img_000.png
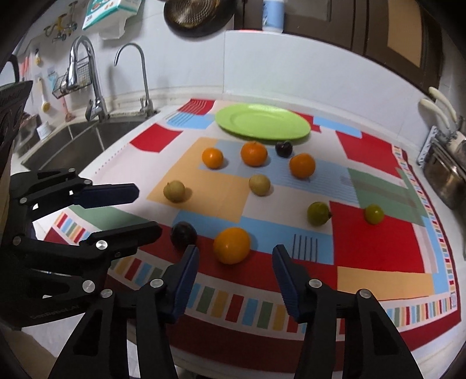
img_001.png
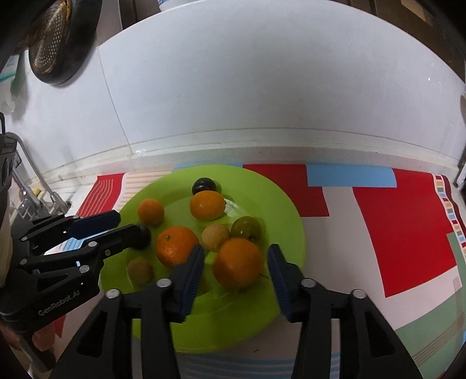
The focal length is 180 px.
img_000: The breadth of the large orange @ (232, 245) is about 0.034 meters.
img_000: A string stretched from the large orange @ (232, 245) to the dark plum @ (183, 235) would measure 0.047 meters.
